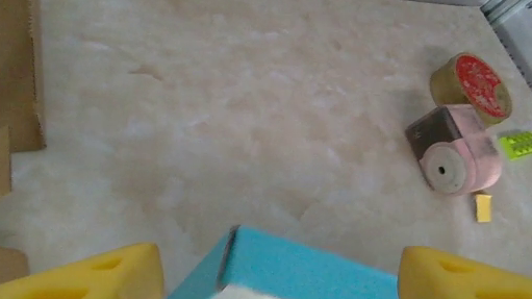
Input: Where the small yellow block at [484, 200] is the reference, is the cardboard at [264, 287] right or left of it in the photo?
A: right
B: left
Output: B: left
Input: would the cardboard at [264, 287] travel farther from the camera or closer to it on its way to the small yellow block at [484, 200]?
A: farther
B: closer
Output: A: farther
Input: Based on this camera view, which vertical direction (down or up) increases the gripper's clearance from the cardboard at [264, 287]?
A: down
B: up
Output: B: up
